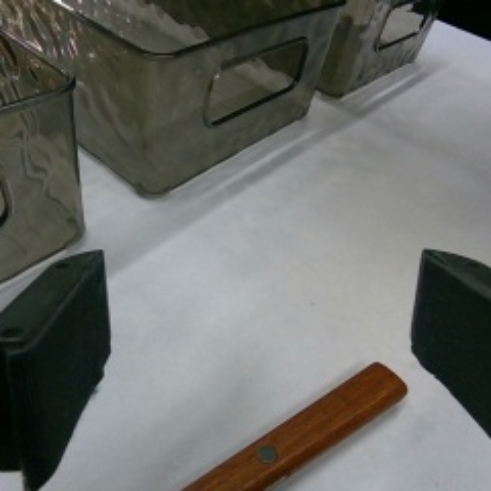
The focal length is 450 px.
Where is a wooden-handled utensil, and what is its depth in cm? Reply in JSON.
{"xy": [299, 434], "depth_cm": 14.7}
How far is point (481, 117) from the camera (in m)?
0.354
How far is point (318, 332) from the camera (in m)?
0.189
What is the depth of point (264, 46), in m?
0.222
